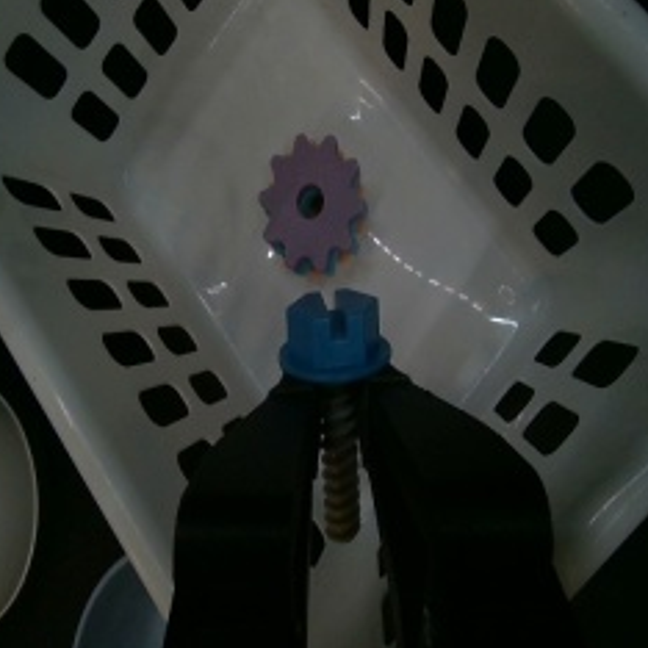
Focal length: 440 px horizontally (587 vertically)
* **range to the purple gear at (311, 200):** 0.232 meters
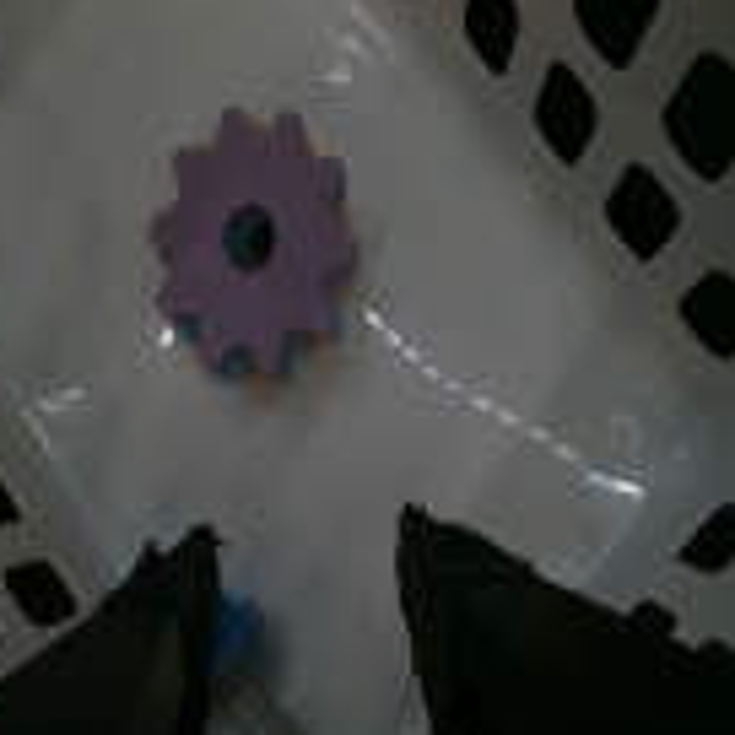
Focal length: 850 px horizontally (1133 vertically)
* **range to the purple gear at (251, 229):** 0.231 meters
